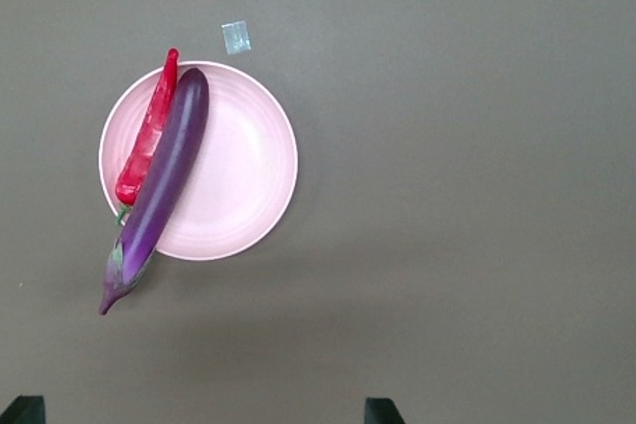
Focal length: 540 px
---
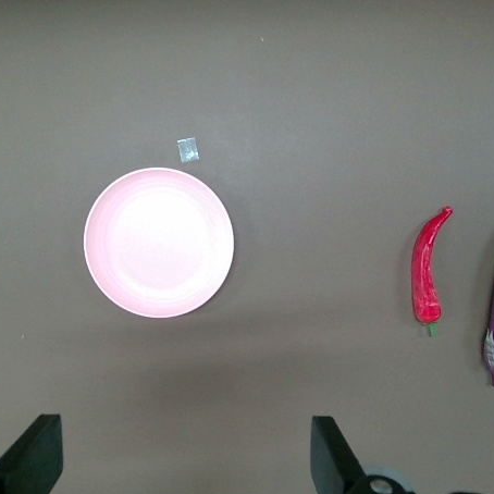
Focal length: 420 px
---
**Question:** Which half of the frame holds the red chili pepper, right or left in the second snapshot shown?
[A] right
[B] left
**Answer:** [A] right

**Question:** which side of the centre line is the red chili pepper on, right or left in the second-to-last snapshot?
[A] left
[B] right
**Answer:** [A] left

